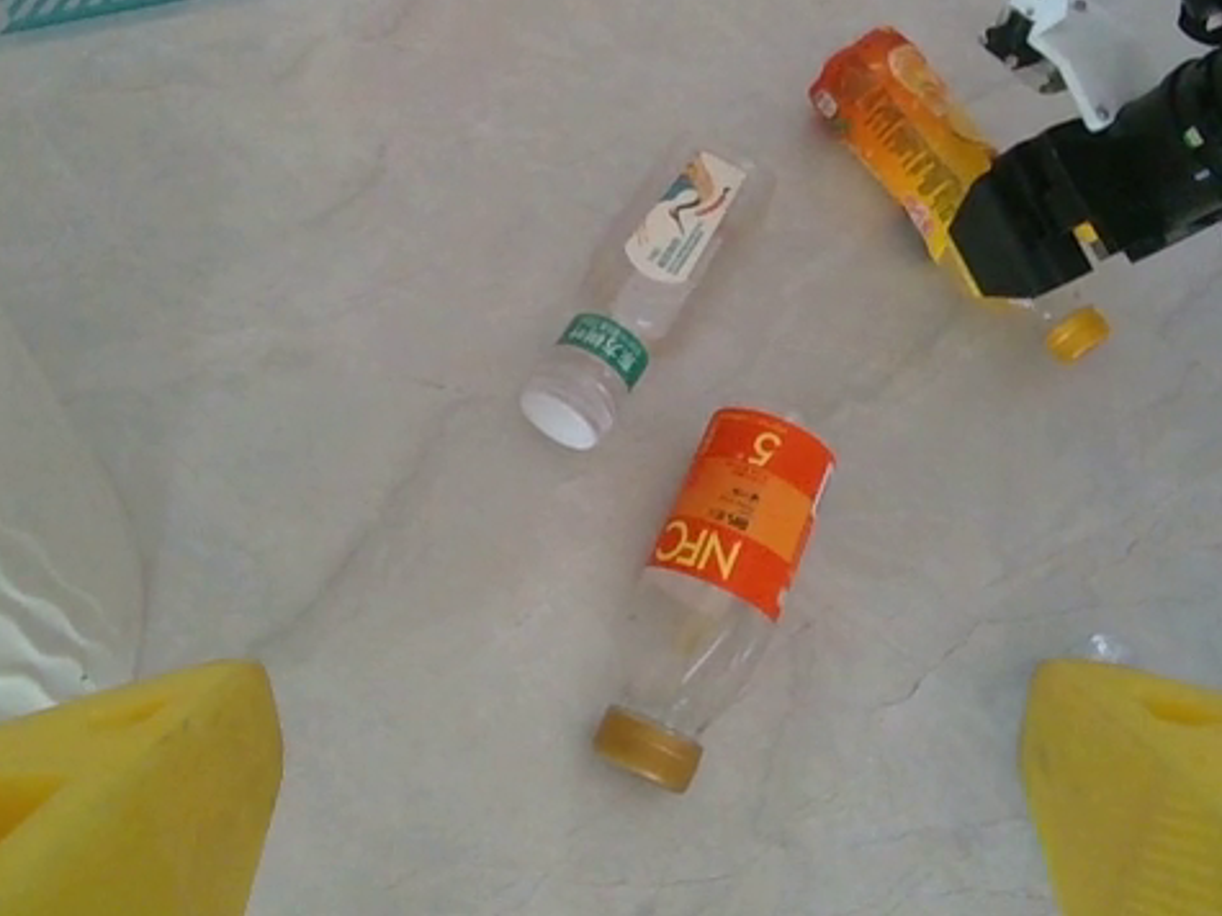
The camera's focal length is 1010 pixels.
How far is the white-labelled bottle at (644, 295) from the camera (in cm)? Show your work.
Actual size ≈ 4.8 cm
Opposite edges: (593, 258), (676, 318)
Size in pixels = √((676 - 593)² + (318 - 258)²) = 102 px
Distance = focal length × actual size / size in pixels = 1010 × 4.8 / 102 = 47.5 cm
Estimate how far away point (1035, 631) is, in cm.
46.5
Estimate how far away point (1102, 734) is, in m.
0.079
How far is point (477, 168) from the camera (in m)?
0.530
